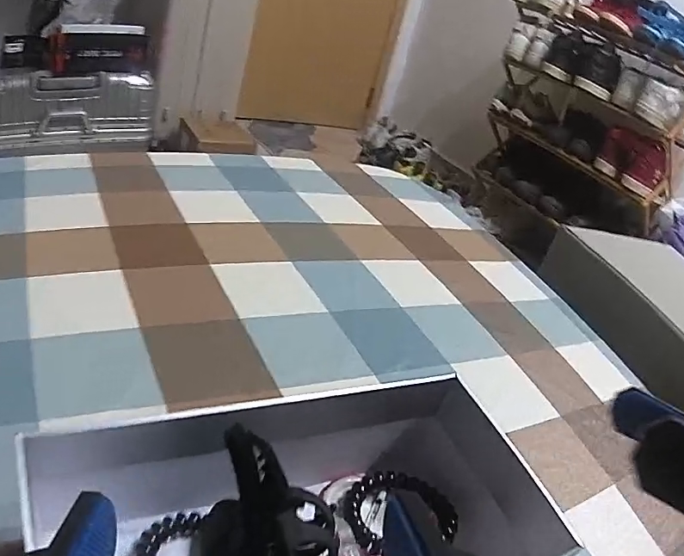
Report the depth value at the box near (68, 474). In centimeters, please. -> 15.2
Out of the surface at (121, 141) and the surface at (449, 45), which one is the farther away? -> surface at (449, 45)
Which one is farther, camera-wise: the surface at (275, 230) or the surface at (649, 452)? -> surface at (275, 230)
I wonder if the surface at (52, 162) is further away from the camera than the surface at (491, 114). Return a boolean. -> False
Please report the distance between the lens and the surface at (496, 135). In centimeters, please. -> 180.5
